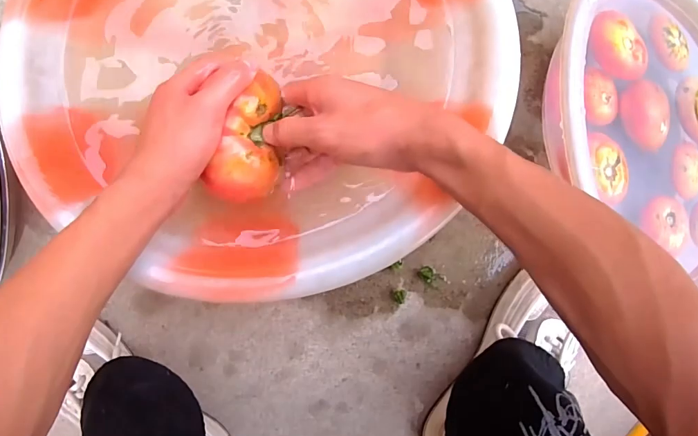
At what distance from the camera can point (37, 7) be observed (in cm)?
23.7

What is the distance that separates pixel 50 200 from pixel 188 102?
0.401 ft

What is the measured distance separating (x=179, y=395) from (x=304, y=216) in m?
0.174

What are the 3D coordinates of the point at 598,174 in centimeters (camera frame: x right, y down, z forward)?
(23.1, -5.1, 34.7)

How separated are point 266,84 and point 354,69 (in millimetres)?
68

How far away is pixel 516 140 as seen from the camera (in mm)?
428

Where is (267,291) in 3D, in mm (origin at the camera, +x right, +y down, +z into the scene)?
(-55, 49, 283)

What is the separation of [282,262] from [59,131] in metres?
0.208

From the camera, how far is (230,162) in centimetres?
29.0

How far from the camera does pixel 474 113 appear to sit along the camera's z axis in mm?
308

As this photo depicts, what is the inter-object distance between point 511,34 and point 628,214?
22.8 cm

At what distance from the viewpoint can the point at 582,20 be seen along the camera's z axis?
293mm

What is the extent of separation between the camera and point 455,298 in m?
0.438

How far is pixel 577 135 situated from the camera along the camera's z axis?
0.304 meters

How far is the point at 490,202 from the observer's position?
0.783 feet

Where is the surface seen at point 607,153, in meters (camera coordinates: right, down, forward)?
(0.243, -0.072, 0.347)

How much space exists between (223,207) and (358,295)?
167 mm

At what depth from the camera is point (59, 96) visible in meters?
0.278
